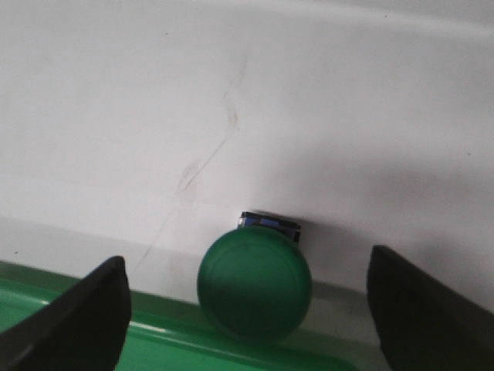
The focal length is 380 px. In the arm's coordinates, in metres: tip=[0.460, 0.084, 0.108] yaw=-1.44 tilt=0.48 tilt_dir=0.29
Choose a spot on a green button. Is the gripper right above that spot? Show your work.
Green button: at (255, 281)
Going straight down, the gripper lands at: (256, 276)
Offset right in the image ≈ -0.001 m
Offset up in the image ≈ -0.001 m
Image right, in the arm's axes = (cos(yaw), sin(yaw)) = (cos(-1.44), sin(-1.44)) = (0.130, -0.991)
Image up, in the arm's axes = (-sin(yaw), cos(yaw)) = (0.991, 0.130)
Move = offset right × image right + offset up × image up = -0.001 × (0.130, -0.991) + (-0.001) × (0.991, 0.130) = (-0.001, 0.001) m
Target = tip + move = (0.460, 0.084) + (-0.001, 0.001) = (0.459, 0.085) m
Length of the move = √((-0.001)² + 0.001²) = 0.001 m
Lined up (within 0.02 m)? 0.001 < 0.02, so yes
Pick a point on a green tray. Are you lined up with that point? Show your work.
Green tray: at (170, 336)
Going straight down, the gripper lands at: (256, 276)
Offset right in the image ≈ -0.044 m
Offset up in the image ≈ -0.033 m
Image right, in the arm's axes = (cos(yaw), sin(yaw)) = (cos(-1.44), sin(-1.44)) = (0.130, -0.991)
Image up, in the arm's axes = (-sin(yaw), cos(yaw)) = (0.991, 0.130)
Move = offset right × image right + offset up × image up = -0.044 × (0.130, -0.991) + (-0.033) × (0.991, 0.130) = (-0.038, 0.039) m
Target = tip + move = (0.460, 0.084) + (-0.038, 0.039) = (0.422, 0.123) m
Length of the move = √((-0.038)² + 0.039²) = 0.054 m
Lined up (within 0.02 m)? 0.054 ≥ 0.02, so no
